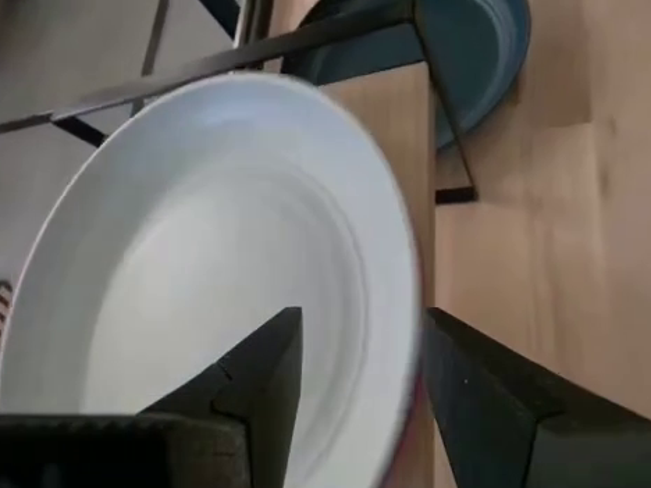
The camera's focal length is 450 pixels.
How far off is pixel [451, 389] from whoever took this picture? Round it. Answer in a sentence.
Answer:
Pixel [451, 389] sits 3 inches from the camera.
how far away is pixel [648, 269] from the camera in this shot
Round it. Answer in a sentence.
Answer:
Pixel [648, 269] is at a depth of 10 inches.
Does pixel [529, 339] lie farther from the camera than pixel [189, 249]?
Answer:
yes
